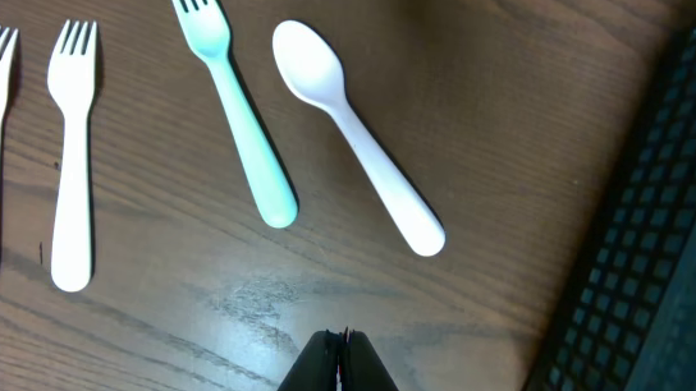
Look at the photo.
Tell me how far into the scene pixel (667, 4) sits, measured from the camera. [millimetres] 261 millimetres from the camera.
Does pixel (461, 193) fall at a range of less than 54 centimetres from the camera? Yes
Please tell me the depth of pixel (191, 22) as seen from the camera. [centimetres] Approximately 24 centimetres.
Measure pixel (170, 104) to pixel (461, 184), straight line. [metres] Roughly 0.18 metres in a straight line.
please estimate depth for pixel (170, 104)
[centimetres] About 25 centimetres from the camera.
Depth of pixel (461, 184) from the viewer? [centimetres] 26 centimetres from the camera.
